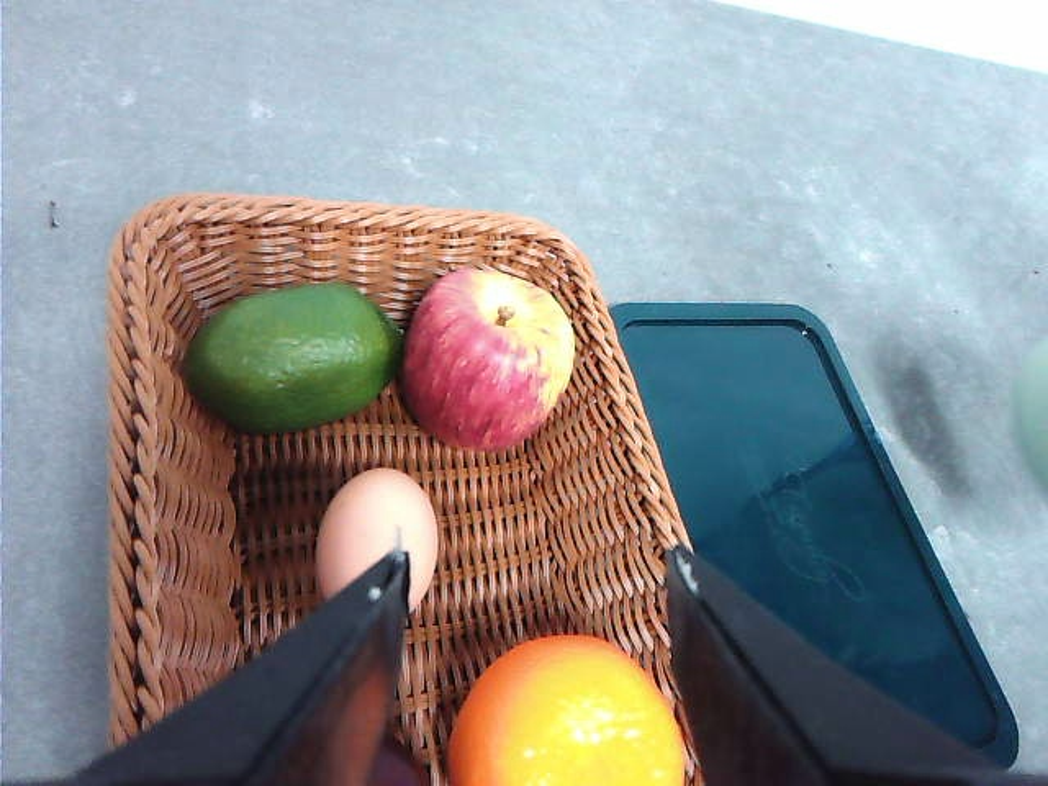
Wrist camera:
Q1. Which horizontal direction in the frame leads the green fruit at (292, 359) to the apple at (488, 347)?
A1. right

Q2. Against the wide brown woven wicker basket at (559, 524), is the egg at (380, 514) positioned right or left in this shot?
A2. left

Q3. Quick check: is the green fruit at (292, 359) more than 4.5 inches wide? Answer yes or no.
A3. no

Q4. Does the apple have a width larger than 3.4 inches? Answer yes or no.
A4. no

